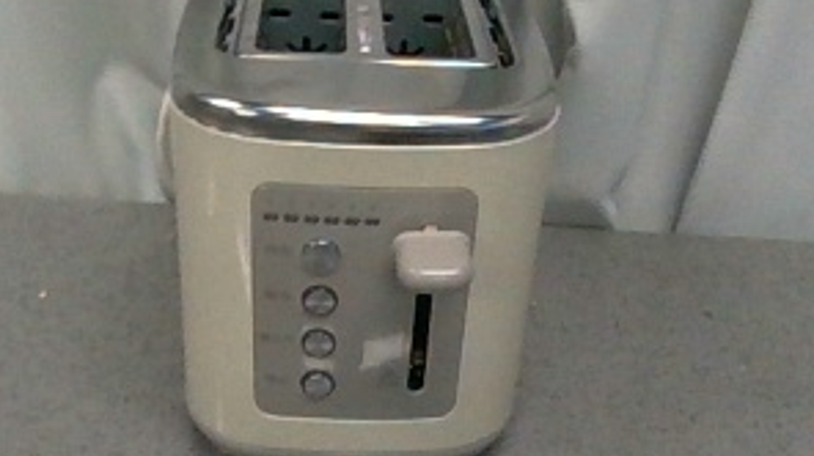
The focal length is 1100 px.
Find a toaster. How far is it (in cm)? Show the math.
Location: (320, 306)
Edge pixels: (173, 188), (541, 211)
Size in the image = sqrt((541 - 173)^2 + (211 - 188)^2) = 369 px
Actual size: about 14.2 cm
Depth = focal length * actual size / size in the image = 1100 * 14.2 / 369 = 42.3 cm
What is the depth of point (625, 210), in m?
0.71
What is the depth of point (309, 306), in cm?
42.8
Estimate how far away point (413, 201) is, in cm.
40.4
